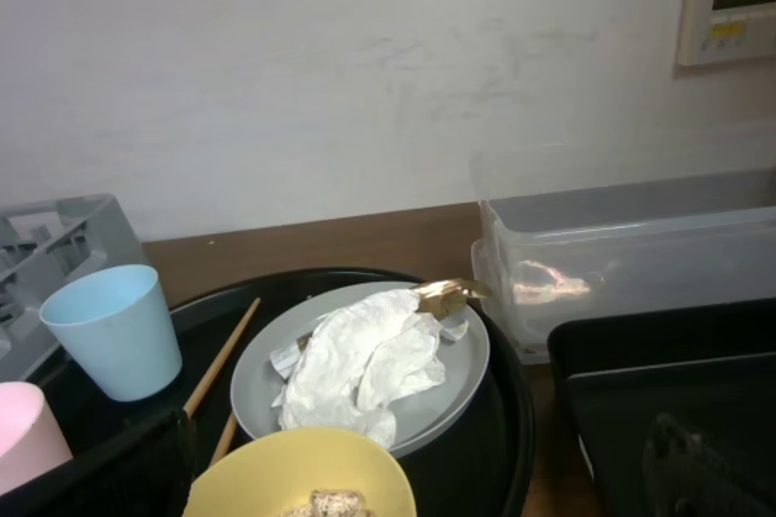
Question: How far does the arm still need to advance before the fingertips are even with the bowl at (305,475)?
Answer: 114 mm

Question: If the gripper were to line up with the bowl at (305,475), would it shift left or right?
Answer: left

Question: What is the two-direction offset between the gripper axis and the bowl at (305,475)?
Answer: 62 mm left, 143 mm down

